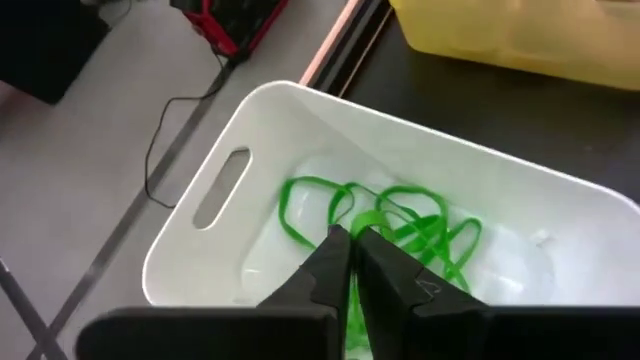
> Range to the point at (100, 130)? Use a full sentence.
From where the picture was taken, the point at (100, 130) is about 68.2 in away.
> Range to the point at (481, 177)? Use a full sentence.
From where the picture was taken, the point at (481, 177) is about 6.0 in away.
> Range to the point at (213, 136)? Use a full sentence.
From where the picture was taken, the point at (213, 136) is about 56.9 in away.
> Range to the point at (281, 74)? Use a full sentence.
From where the picture was taken, the point at (281, 74) is about 56.2 in away.
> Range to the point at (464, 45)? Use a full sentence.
From where the picture was taken, the point at (464, 45) is about 8.9 in away.
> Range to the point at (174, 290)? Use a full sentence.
From where the picture was taken, the point at (174, 290) is about 6.8 in away.
